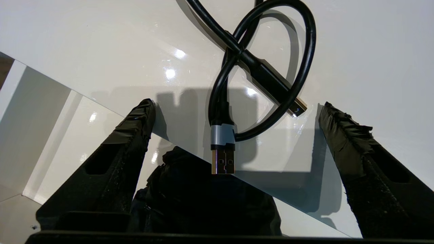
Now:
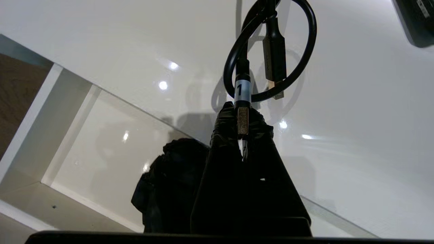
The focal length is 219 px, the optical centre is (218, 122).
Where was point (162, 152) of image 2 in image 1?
[162, 161]
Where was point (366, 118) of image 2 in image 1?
out of view
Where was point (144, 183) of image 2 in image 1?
[140, 203]
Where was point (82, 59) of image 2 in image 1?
[36, 48]
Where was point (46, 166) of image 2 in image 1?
[29, 176]
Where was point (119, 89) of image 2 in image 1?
[91, 91]
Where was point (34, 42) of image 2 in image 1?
out of view
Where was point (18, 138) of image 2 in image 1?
out of view
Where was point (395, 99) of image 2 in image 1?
out of view
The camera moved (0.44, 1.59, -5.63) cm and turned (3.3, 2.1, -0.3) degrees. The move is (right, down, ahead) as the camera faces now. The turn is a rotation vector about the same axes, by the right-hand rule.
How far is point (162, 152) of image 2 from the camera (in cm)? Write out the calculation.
In image 1: (162, 161)
Lens distortion: small
Corrected for the turn = (162, 161) rotated by (-3.3, -2.1, 0.3) degrees = (152, 174)
Disparity in y = 174 - 152 = 22 px
Pixels from centre = 174 - 122 = 52 px
Depth = (focal length * move down - pixels from centre * move ahead) / disparity = (219 * 1.59 - 52 * (-5.63)) / 22 = (348.21 - (-292.76)) / 22 = 640.97 / 22 = 29.1 cm
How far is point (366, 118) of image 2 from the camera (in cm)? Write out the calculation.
In image 1: out of view, so can't triangulate
Estimated depth ≈ 18.2 cm
